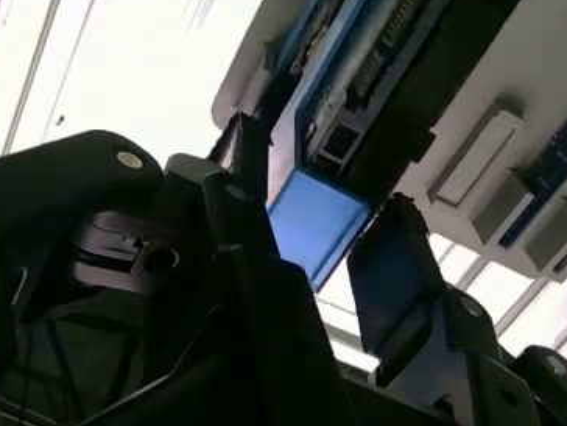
### How far from the camera would you say the surface at (8, 100) is in cm?
30.6 cm

### How far is the surface at (461, 184) from me, looking through this camera in cm?
30.9 cm

### Of the surface at (77, 33) and the surface at (433, 38), which one is farther from the camera?
the surface at (77, 33)

### how far away is the surface at (176, 261) from the camera in this shot
In cm, please.
10.7 cm

### Say the depth of the surface at (161, 404). In cm, please.
7.3 cm

### How far does the camera sit from the surface at (298, 370) in cm?
7.6 cm

